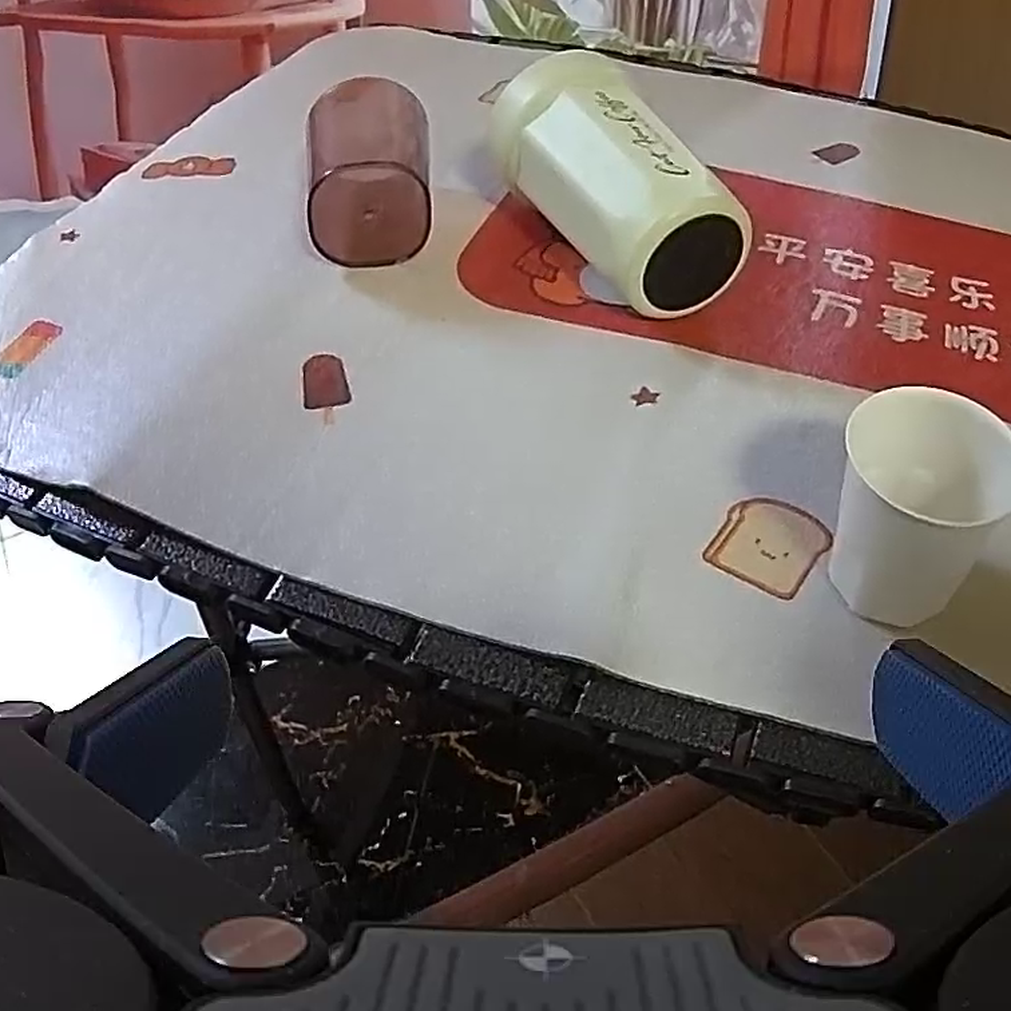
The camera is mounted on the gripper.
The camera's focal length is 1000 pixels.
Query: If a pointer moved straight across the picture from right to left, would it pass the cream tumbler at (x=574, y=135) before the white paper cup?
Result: no
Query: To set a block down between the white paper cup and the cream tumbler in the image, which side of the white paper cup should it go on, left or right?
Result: left
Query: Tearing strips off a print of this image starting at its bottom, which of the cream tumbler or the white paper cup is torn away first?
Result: the white paper cup
